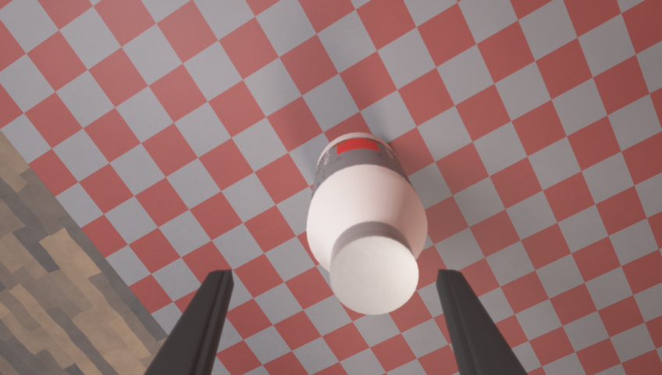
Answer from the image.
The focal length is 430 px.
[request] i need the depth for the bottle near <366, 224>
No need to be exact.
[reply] Roughly 150 mm from the viewpoint.
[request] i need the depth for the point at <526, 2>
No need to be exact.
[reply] Roughly 233 mm from the viewpoint.
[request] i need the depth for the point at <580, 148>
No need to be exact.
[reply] Roughly 258 mm from the viewpoint.
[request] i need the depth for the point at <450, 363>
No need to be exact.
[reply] Roughly 308 mm from the viewpoint.
